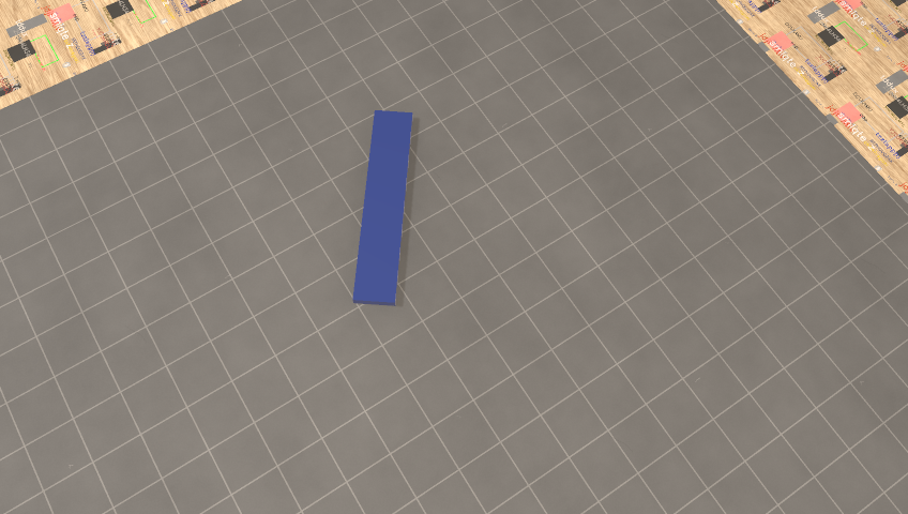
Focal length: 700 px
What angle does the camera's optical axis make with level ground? 69 deg
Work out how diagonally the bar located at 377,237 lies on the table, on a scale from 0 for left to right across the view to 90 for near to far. 87 deg
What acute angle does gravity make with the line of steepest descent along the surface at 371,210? 90 deg
